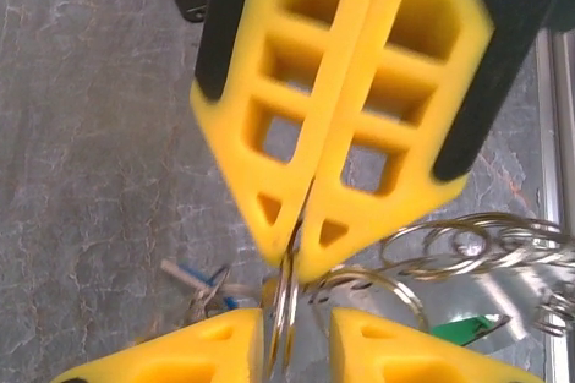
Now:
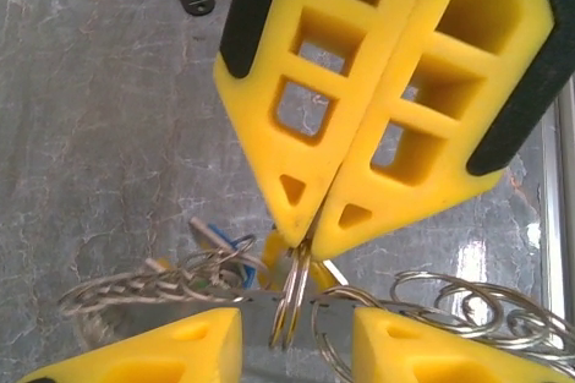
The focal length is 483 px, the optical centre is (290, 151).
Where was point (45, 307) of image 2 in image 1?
[45, 316]
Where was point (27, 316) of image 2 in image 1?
[26, 325]
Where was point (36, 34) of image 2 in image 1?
[34, 42]
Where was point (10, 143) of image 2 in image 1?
[9, 152]
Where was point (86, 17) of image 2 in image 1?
[84, 25]
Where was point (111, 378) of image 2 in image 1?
on the gripper
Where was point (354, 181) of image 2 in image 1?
moved
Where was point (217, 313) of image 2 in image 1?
on the gripper
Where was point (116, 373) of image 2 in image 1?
on the gripper
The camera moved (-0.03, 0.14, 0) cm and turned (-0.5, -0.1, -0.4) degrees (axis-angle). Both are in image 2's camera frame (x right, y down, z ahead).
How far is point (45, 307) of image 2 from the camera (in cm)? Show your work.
Same point in image 1: (45, 316)
Lens distortion: small
With the camera's turn undone = (45, 316) rotated by (0.5, 0.1, 0.4) degrees = (46, 309)
Shift in y = 309 - 307 = 2 px, too small to triangulate
Depth by eye ≈ 23.1 cm
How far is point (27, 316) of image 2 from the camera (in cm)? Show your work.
Same point in image 1: (26, 325)
Lens distortion: small
With the camera's turn undone = (26, 325) rotated by (0.5, 0.1, 0.4) degrees = (27, 318)
Shift in y = 318 - 316 = 2 px, too small to triangulate
Depth by eye ≈ 22.8 cm
